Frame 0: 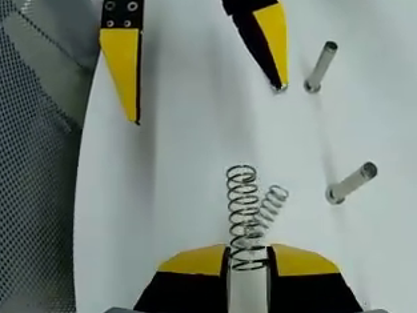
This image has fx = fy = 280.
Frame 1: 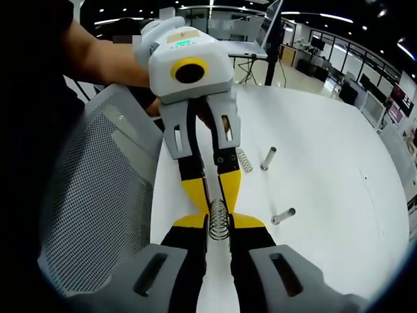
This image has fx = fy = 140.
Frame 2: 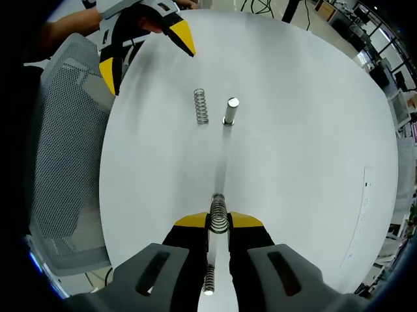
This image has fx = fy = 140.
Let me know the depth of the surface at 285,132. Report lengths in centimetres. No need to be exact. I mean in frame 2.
18
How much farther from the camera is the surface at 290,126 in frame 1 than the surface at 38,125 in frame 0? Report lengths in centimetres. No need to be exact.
12
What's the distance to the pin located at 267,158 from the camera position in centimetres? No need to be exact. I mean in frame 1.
23
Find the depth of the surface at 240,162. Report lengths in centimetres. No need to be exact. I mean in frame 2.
18
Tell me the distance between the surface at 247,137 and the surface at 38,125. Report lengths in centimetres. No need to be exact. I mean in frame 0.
19
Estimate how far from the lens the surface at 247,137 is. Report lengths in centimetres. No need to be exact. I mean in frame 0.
23
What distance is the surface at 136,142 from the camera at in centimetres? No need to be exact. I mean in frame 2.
18
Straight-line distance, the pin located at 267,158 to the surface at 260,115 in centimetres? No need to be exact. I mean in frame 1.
19
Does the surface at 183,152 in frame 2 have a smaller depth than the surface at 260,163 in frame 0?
Yes
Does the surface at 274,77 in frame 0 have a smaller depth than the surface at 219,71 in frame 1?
No
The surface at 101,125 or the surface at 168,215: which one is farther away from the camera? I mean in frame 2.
surface at 101,125
